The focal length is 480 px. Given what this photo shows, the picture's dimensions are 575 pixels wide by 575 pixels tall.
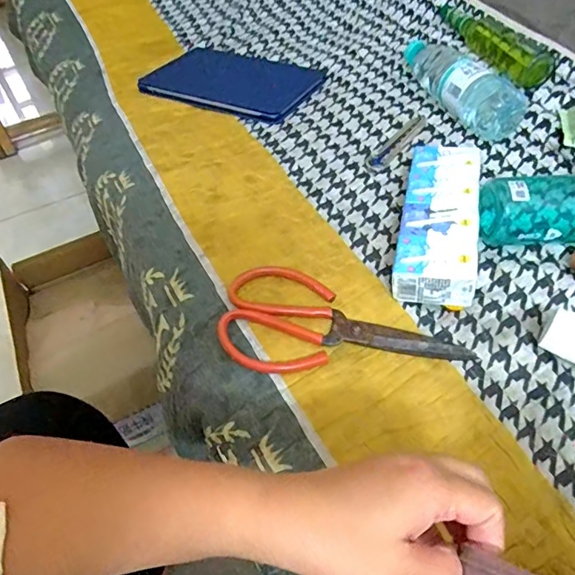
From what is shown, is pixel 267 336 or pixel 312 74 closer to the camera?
pixel 267 336

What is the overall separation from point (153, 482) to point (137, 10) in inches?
40.11

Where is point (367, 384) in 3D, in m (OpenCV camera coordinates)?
(0.068, 0.083, 0.410)

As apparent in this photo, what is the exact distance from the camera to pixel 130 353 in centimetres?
70.9

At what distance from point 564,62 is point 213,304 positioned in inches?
23.21

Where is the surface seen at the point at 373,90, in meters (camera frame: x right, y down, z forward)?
(0.127, -0.291, 0.708)

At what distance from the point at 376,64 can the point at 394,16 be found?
170mm

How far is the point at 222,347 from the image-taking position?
1.452ft

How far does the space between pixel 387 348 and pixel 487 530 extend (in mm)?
205

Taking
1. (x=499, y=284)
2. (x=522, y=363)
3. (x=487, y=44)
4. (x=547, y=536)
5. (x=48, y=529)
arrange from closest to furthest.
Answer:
(x=48, y=529) < (x=547, y=536) < (x=522, y=363) < (x=499, y=284) < (x=487, y=44)

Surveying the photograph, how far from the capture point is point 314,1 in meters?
0.972

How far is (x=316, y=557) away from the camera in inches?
8.72

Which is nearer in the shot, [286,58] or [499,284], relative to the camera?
[499,284]

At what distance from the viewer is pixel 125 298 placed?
0.760 meters

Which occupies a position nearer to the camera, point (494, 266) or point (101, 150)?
point (494, 266)

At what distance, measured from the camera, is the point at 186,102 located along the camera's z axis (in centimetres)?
71.8

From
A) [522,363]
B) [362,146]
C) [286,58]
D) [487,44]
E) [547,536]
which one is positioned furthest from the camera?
[286,58]

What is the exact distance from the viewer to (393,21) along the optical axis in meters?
0.854

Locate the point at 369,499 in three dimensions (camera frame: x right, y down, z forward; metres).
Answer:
(0.039, 0.101, 0.229)

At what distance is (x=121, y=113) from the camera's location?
720 millimetres

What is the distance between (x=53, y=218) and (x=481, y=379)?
109.4cm

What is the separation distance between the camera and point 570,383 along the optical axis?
1.379 ft

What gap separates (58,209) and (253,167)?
811 mm
